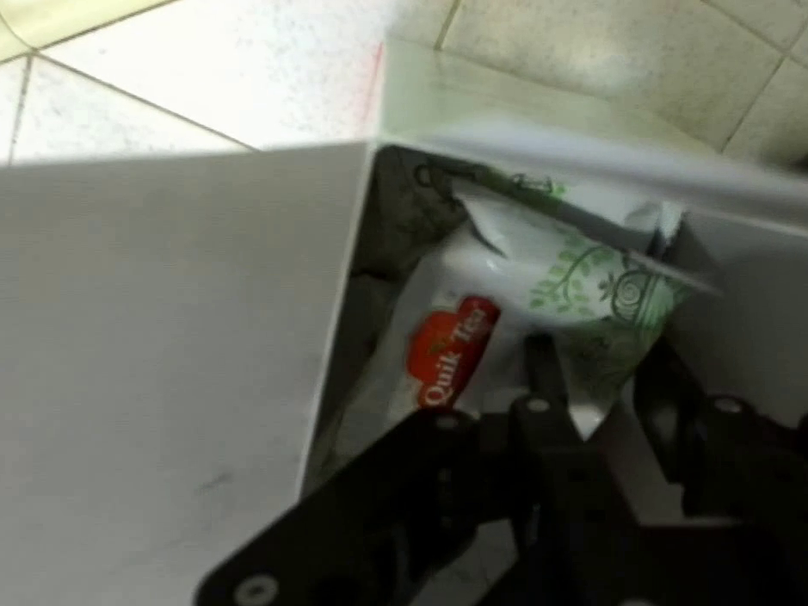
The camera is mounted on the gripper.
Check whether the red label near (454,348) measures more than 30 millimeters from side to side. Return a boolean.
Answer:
False
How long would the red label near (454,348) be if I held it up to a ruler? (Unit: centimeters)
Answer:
It's about 2.9 centimeters long.
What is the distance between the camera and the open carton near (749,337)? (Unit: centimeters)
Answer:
Close to 15.8 centimeters.
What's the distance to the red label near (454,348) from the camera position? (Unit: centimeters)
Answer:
That's 15.2 centimeters.
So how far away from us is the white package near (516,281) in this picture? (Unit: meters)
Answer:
The camera is 0.155 meters from the white package near (516,281).
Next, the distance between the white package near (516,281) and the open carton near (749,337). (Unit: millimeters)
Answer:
My estimate is 60 millimeters.
